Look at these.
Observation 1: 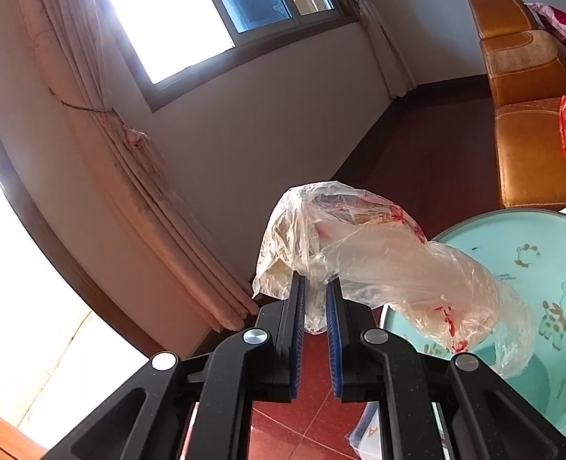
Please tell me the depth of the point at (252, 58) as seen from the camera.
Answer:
Roughly 1175 millimeters from the viewpoint.
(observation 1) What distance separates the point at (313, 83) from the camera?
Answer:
1480 millimeters, roughly.
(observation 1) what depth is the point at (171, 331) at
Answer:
I'd estimate 939 millimeters.
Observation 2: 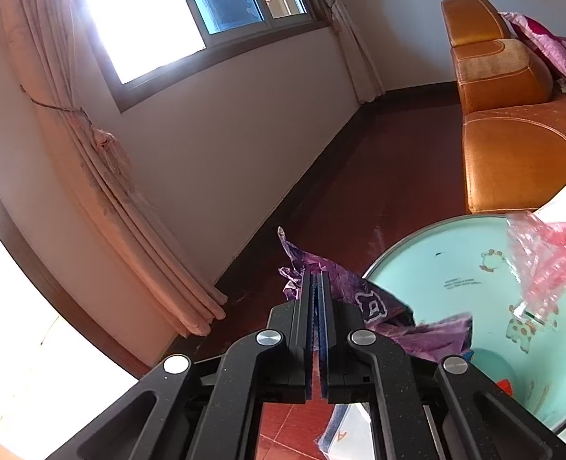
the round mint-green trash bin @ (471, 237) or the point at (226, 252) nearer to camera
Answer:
The round mint-green trash bin @ (471, 237), I think.
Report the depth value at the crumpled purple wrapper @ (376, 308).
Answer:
It's about 143 millimeters away.
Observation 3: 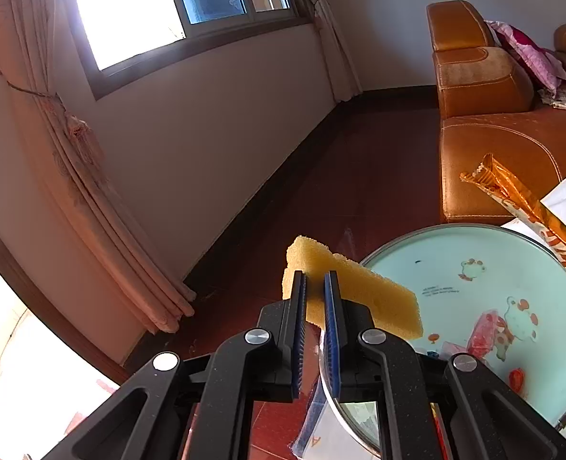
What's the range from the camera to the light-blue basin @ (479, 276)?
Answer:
I'd say 258 millimeters.
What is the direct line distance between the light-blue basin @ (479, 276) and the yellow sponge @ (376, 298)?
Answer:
Around 198 millimeters, point to point.
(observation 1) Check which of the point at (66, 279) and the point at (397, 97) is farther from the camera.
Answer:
The point at (397, 97), it's more distant.
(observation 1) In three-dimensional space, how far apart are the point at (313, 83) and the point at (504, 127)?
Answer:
1080 millimeters
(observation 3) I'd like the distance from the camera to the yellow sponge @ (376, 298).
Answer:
Somewhere near 141 millimeters.
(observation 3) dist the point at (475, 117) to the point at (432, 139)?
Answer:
About 859 millimeters.
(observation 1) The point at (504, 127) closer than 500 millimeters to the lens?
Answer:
no
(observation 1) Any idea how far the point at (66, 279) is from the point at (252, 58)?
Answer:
Just about 1147 millimeters.
